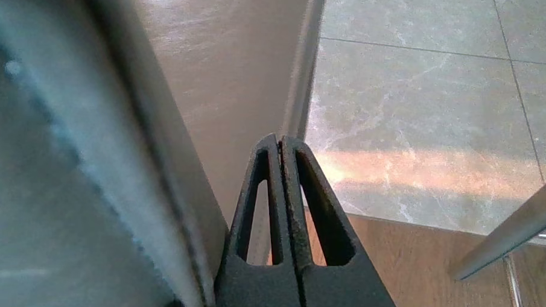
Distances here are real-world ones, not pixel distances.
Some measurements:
Point <391, 32> from point <475, 181>, distance?

approx. 57.2 cm

Which is nearer to us in this shot, point <488, 113> or point <391, 32>?

point <488, 113>

How far from the camera would you say point <420, 157> is?

approx. 98.9 cm

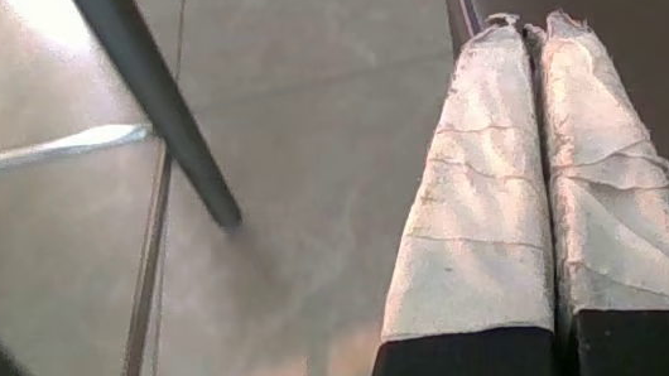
Point <284, 106> from point <43, 126>, distance?

approx. 37.1 cm

Which is nearer to us in this shot, point <177, 283> or point <46, 138>?

point <177, 283>

How far from the camera would you say point <99, 125> is?

approx. 125.0 cm

